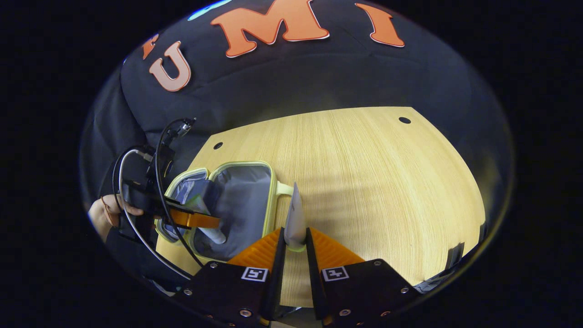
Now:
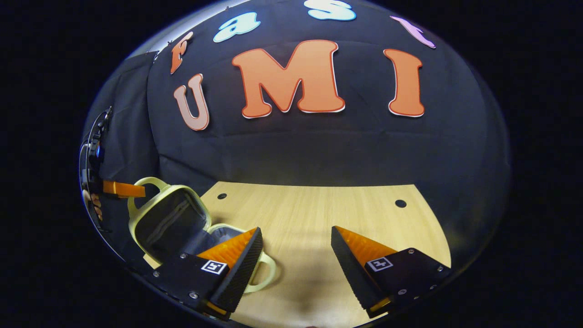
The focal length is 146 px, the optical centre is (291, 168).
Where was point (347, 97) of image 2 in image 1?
[329, 28]
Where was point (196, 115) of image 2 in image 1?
[175, 75]
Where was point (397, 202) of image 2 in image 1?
[401, 119]
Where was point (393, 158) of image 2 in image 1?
[384, 80]
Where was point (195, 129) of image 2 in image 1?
[176, 89]
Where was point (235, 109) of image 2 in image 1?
[218, 54]
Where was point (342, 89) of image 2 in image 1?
[323, 22]
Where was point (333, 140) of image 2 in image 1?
[323, 64]
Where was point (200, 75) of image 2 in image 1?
[178, 42]
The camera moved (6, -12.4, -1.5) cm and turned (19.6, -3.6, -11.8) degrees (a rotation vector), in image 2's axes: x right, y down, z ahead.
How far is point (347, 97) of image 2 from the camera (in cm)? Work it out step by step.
In image 1: (329, 28)
Lens distortion: too large to triangulate
Depth ≈ 39.5 cm
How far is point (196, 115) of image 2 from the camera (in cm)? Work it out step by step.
In image 1: (175, 75)
Lens distortion: too large to triangulate
Depth ≈ 51.2 cm
